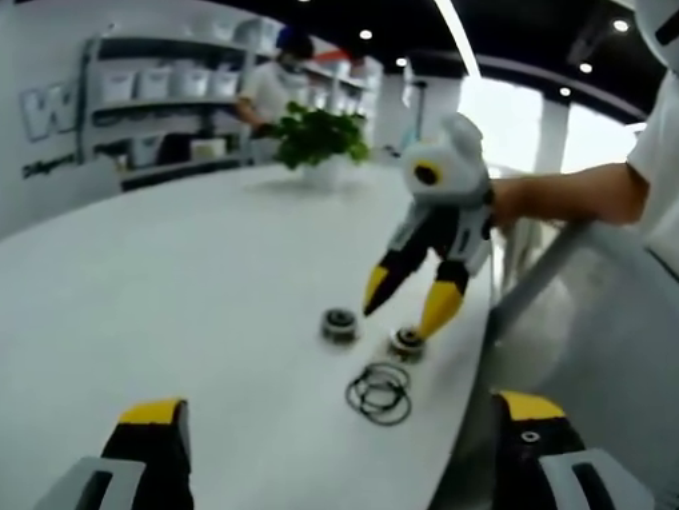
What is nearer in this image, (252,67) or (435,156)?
(435,156)

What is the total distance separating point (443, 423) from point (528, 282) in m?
0.238

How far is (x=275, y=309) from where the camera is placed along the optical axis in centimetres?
33.0

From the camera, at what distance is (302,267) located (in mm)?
433

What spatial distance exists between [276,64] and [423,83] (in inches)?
44.41

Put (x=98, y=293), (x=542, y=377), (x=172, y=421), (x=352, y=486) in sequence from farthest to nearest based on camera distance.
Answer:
1. (x=98, y=293)
2. (x=542, y=377)
3. (x=352, y=486)
4. (x=172, y=421)

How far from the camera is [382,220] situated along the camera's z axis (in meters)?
0.690

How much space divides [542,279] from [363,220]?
17.39 inches

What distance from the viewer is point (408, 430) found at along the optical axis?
0.194 m

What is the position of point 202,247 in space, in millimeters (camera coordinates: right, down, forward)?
(-245, -15, 466)

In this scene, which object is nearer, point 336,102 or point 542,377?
point 542,377

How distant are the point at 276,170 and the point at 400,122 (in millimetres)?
4238

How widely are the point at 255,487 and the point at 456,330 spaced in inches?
11.04

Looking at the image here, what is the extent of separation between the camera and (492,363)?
0.948 feet

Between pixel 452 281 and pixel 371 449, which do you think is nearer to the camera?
pixel 371 449

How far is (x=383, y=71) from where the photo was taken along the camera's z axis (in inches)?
178.56

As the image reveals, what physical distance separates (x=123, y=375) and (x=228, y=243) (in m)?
0.325

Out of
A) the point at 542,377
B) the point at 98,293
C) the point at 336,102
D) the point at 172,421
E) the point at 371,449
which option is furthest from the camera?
the point at 336,102

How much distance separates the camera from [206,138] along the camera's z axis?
255.7cm

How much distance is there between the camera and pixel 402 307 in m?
0.357

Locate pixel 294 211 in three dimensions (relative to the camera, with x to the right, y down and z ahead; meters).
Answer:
(-0.113, -0.109, 0.697)

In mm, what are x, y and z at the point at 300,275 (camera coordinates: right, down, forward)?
(-56, 30, 409)

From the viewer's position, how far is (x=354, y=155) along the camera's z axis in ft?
2.983
